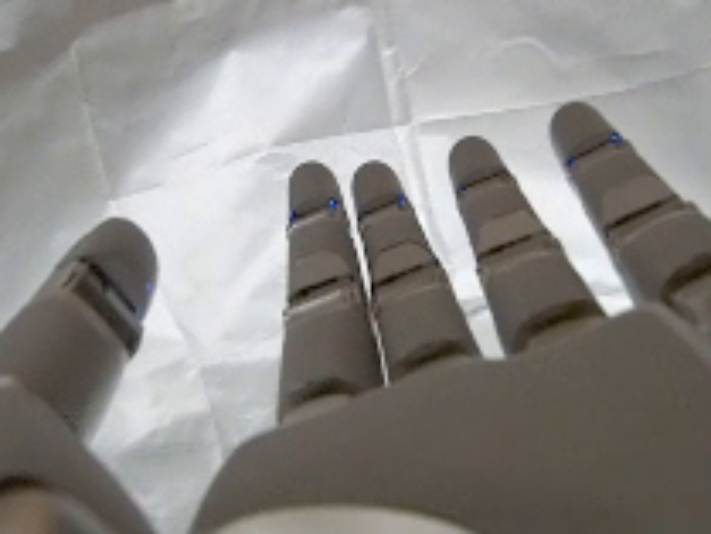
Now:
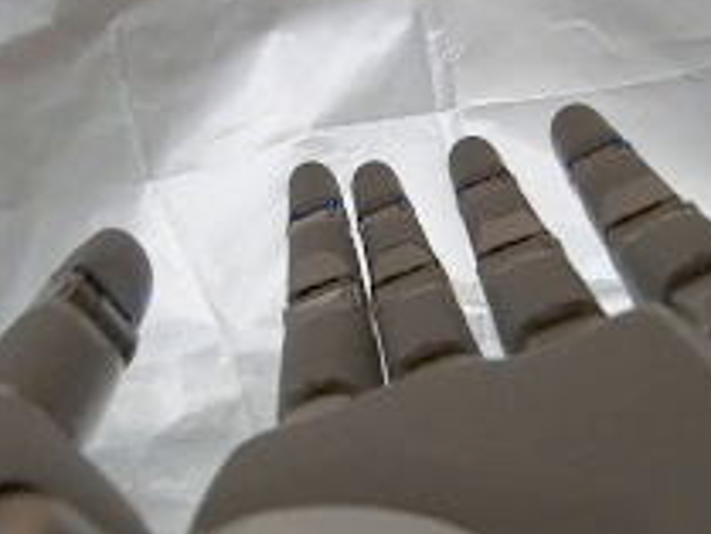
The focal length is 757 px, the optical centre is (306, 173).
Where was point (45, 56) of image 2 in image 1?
[8, 77]
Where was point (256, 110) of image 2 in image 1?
[217, 128]
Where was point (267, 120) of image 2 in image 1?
[227, 138]
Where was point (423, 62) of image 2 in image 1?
[378, 79]
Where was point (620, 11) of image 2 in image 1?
[566, 28]
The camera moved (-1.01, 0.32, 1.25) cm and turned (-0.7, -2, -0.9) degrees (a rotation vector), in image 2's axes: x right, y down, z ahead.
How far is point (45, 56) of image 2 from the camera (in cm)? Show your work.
Same point in image 1: (8, 77)
Lens distortion: small, but non-square pixels can throw off triangulation
Depth ≈ 59.9 cm
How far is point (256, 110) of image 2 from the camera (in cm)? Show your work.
Same point in image 1: (217, 128)
Lens distortion: small
Without the rotation = (217, 128) rotated by (0.7, 2, 0.9) degrees = (244, 118)
Disparity in x = 244 - 256 = -12 px
Pixels from centre = 244 - 306 = -62 px
Depth = (focal length · move right - pixels from centre · move ahead) / disparity = (757 · (-1.01) - (-62) · 1.25) / (-12) = (-764.57 - (-77.5)) / (-12) = -687.07 / (-12) = 57.3 cm
